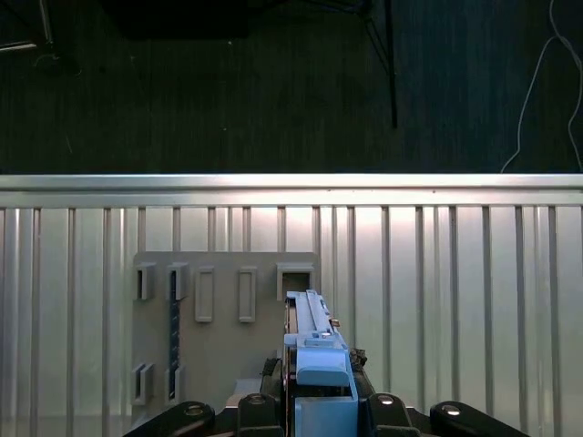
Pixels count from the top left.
[request] What's the depth of the disk at pixel x=315, y=351 in this frame, in inches?
[reply] 5.2 inches.
[request] Give the depth of the point at x=66, y=389 relative to the camera. (Unit: inches)
[reply] 15.7 inches.
[request] Does the grey fixture at pixel x=223, y=329 fall at a range of less than 30 inches from the camera? True or false?
[reply] True.
[request] Quick one: the point at x=227, y=262 nearer the lens than the point at x=496, y=164? True or false?
[reply] True.
[request] What is the distance between the camera and the point at x=279, y=214, in inches?
[reply] 16.2 inches.
[request] camera to the point at x=443, y=219 distance pls
(Unit: inches)
[reply] 16.4 inches.
